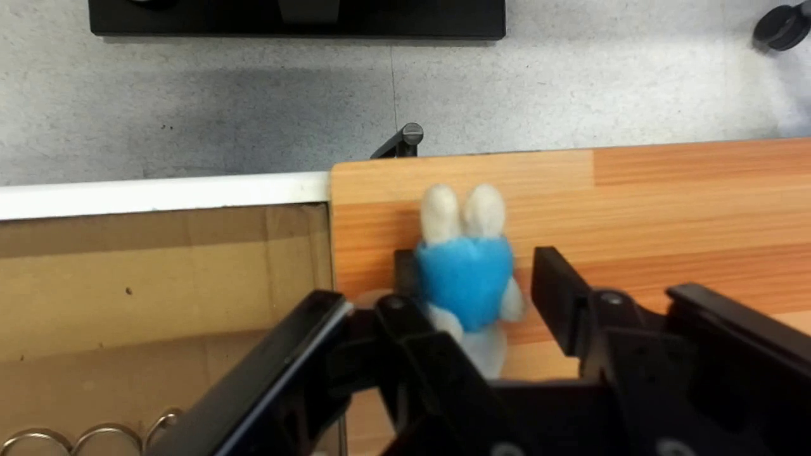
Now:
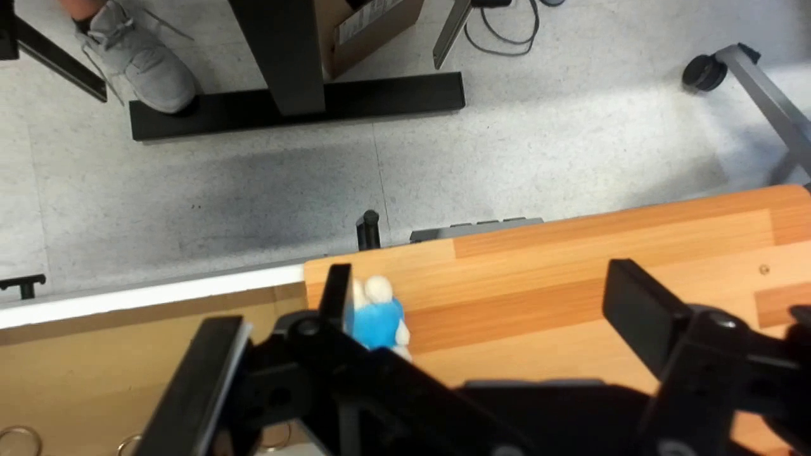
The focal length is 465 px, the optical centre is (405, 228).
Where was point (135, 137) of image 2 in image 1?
[94, 29]
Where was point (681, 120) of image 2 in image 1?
[746, 83]
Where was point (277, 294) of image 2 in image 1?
[271, 228]
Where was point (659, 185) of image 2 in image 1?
hidden
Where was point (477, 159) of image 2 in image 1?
[511, 104]
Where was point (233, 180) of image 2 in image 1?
[215, 99]
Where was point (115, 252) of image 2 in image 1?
[62, 174]
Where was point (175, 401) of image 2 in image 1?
on the gripper
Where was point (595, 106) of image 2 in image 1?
[652, 55]
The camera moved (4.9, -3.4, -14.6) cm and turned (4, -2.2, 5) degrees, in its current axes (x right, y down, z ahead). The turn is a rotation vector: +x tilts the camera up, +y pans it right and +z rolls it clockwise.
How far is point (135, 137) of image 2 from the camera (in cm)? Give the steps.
Same point in image 1: (94, 29)
Lens distortion: small
With the camera's turn undone = (94, 29) rotated by (-4, 2.2, -5) degrees = (112, 96)
Disparity in y = 96 - 137 = -41 px
Pixels from centre = 96 - 228 = -132 px
Depth = (focal length × move down - pixels from centre × move ahead) / disparity = (465 × (-3.4) - (-132) × (-14.6)) / (-41) = (-1581 - 1927.2) / (-41) = -3508.2 / (-41) = 85.6 cm
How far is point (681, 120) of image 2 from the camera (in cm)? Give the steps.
Same point in image 1: (746, 83)
Lens distortion: small
With the camera's turn undone = (746, 83) rotated by (-4, 2.2, -5) degrees = (754, 84)
Disparity in x = 754 - 681 = 73 px
Pixels from centre = 754 - 405 = 349 px
Depth = (focal length × move right - pixels from centre × move ahead) / disparity = (465 × 4.9 - 349 × (-14.6)) / 73 = (2278.5 - (-5095.4)) / 73 = 7373.9 / 73 = 101.0 cm
